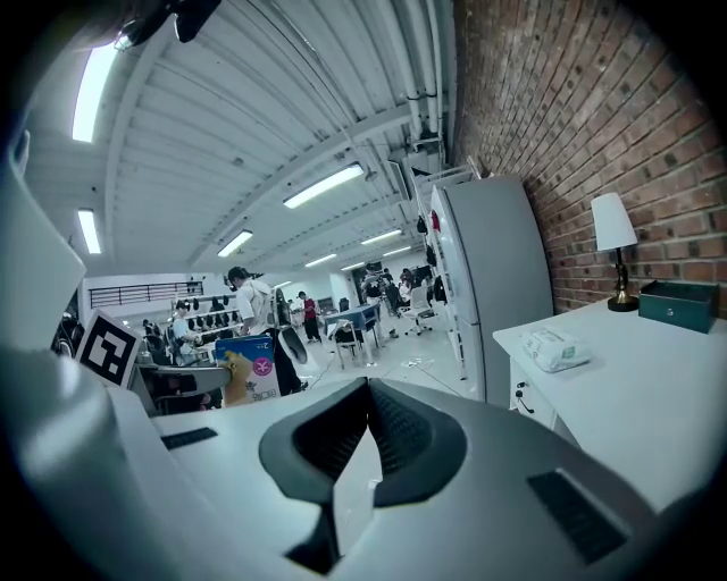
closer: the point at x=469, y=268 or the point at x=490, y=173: the point at x=469, y=268
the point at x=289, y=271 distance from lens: 4575 mm
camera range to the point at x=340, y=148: 1750 mm
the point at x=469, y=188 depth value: 846 mm
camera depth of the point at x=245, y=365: 211 mm
